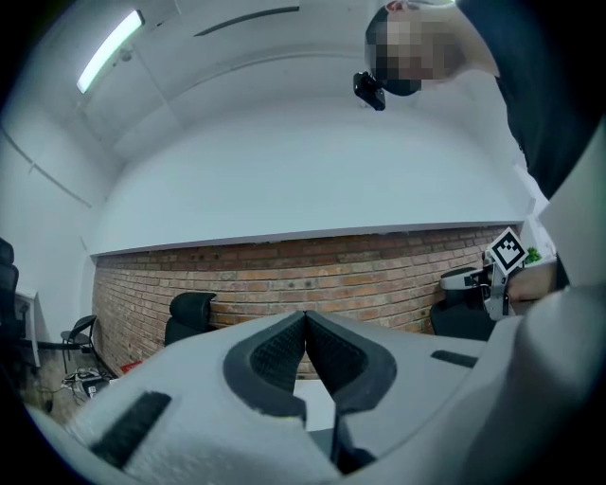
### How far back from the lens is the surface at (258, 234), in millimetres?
652

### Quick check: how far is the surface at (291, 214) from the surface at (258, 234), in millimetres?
183

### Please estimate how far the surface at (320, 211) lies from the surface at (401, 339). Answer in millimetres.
641

